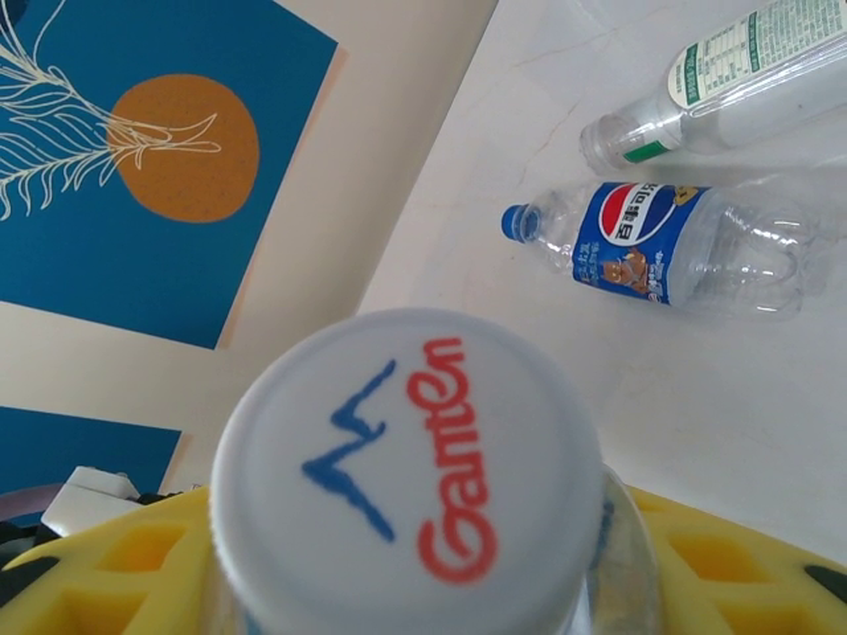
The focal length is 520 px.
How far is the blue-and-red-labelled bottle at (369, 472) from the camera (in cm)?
6.7
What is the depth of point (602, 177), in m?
0.411
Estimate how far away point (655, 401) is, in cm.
32.9
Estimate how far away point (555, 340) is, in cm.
40.5
